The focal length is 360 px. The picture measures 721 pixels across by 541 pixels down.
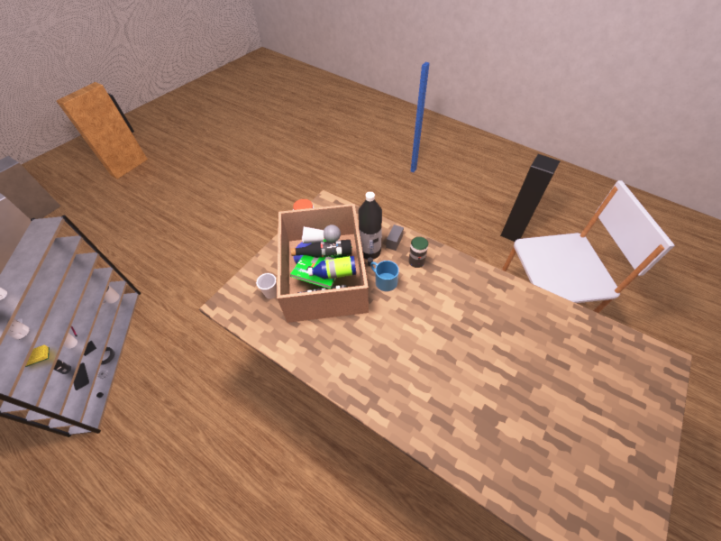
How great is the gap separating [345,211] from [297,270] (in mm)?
306

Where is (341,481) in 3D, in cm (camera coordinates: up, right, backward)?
(-104.5, -9.6, -178.0)

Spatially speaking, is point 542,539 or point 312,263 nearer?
point 542,539

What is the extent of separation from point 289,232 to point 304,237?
16.0 cm

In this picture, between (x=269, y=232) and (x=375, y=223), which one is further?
(x=269, y=232)

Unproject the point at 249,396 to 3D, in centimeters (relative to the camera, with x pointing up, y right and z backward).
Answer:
(-71.4, -63.2, -203.7)

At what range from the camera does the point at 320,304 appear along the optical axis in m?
1.233

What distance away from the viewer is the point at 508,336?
125.3 cm

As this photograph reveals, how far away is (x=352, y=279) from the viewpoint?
141.0cm

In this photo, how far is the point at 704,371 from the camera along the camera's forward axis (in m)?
2.049

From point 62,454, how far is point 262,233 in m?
1.729

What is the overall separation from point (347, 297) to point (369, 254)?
0.928 ft

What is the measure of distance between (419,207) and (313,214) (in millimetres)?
1626

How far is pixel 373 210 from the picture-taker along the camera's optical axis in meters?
1.265

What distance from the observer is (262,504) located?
5.681ft

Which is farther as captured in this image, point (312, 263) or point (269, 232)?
point (269, 232)

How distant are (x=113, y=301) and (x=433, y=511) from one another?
7.128 ft

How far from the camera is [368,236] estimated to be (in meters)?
1.352

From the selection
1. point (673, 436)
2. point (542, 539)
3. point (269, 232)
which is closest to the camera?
point (542, 539)

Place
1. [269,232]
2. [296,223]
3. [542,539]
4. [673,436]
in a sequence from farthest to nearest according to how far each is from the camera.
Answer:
[269,232] → [296,223] → [673,436] → [542,539]

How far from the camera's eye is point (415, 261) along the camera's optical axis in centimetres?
140.2

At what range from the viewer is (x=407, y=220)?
280.3 cm

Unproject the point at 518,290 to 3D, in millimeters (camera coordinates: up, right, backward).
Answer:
(-77, 601, -1362)
